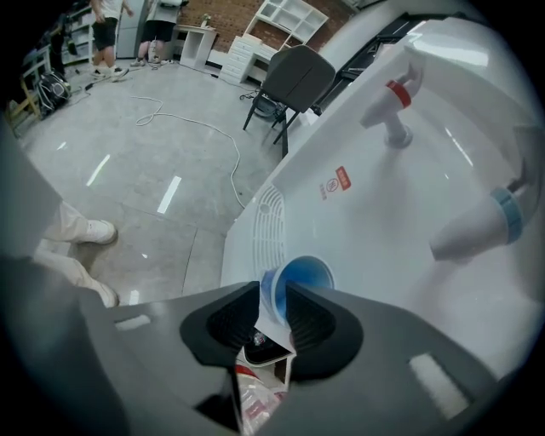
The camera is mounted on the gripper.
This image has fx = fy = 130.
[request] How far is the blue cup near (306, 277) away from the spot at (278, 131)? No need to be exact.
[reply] 161cm
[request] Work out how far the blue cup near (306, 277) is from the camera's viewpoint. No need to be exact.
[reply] 13cm
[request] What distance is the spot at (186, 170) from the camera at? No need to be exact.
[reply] 64cm
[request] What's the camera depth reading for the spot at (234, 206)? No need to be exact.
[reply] 71cm
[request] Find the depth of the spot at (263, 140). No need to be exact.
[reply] 111cm
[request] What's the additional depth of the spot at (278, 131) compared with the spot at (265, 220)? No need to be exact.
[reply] 110cm
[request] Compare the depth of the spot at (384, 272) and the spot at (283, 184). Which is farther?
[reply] The spot at (283, 184)
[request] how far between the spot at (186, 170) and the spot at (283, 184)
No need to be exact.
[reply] 68cm
